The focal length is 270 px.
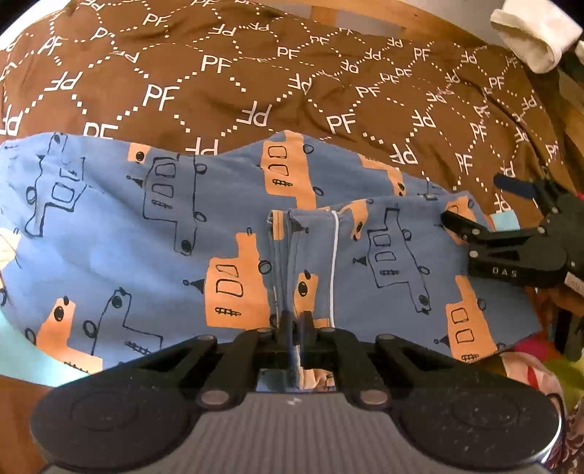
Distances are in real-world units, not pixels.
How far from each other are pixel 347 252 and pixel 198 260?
0.104 m

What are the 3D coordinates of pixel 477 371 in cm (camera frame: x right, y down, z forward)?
(5.4, 3.5, 6.1)

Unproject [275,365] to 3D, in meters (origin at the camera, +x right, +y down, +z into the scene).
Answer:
(-0.007, 0.040, 0.091)

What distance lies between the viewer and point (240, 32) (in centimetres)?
26.4

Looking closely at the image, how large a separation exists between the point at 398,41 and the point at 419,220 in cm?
39.5

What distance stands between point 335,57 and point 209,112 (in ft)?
0.785

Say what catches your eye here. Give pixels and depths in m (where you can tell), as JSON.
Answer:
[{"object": "white cloth", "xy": [533, 33]}, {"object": "blue pants", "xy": [146, 237], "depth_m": 0.154}, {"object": "brown bedspread", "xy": [255, 73], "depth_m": 0.240}]

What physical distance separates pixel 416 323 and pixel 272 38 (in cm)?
38.9

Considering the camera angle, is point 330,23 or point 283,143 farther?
point 330,23

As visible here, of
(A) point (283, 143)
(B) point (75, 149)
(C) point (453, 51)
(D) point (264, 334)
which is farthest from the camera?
(C) point (453, 51)

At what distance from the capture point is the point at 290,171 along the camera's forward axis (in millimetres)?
220

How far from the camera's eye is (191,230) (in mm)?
173

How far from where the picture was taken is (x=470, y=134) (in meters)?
0.272

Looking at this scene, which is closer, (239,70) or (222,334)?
(222,334)

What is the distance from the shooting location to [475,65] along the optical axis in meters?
0.315

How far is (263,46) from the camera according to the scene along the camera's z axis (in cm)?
28.5

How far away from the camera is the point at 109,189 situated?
0.471ft

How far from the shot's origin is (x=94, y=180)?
0.449 ft
